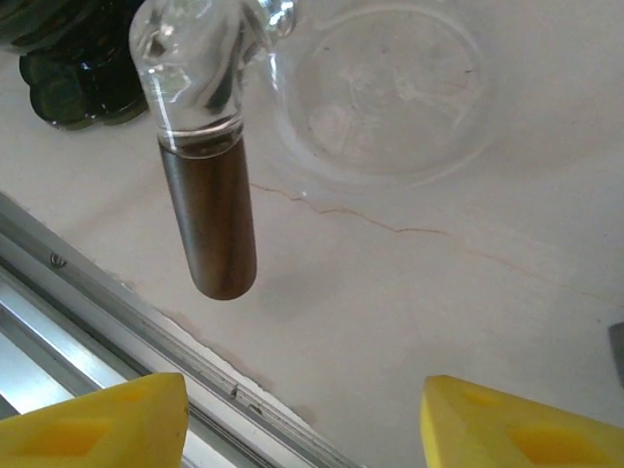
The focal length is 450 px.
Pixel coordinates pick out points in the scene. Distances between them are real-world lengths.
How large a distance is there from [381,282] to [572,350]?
2.59 inches

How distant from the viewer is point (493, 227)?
16.6 centimetres

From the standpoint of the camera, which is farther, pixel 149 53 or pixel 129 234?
pixel 129 234

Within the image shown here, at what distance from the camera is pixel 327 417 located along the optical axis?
160 mm

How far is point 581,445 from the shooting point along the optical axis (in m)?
0.067

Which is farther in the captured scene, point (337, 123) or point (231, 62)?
point (337, 123)

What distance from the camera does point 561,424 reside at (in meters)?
0.071

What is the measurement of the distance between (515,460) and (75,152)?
0.754ft

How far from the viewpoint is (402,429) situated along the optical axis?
0.502 feet

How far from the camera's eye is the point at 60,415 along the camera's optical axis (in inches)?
2.77

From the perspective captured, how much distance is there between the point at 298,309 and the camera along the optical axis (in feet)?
0.570

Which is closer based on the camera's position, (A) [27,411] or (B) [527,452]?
(B) [527,452]

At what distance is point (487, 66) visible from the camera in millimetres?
185

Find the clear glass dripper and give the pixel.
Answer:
[375,89]

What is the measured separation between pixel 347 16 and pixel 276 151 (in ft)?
0.239

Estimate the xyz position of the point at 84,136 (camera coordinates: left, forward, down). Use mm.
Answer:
(115, 225, -50)

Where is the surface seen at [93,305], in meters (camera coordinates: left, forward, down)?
(0.096, 0.195, 0.031)

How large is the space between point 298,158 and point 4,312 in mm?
154
